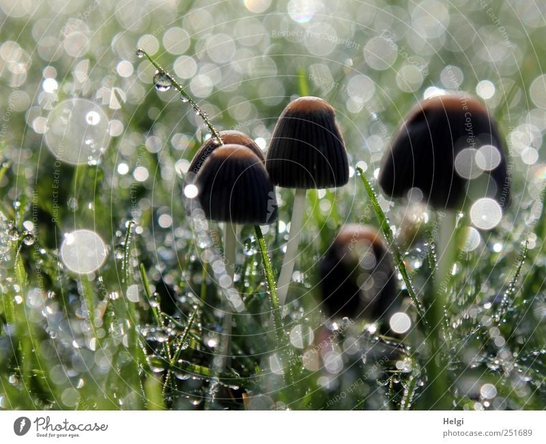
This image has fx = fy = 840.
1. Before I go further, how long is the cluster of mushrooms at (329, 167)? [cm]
About 5.0 cm
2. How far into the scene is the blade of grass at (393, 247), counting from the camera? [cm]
About 13.7 cm
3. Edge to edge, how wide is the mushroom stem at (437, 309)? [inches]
About 0.1 in
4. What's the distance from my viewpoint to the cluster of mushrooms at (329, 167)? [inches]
About 5.4 in
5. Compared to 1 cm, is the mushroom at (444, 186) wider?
Yes
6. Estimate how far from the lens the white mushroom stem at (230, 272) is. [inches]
About 5.6 in
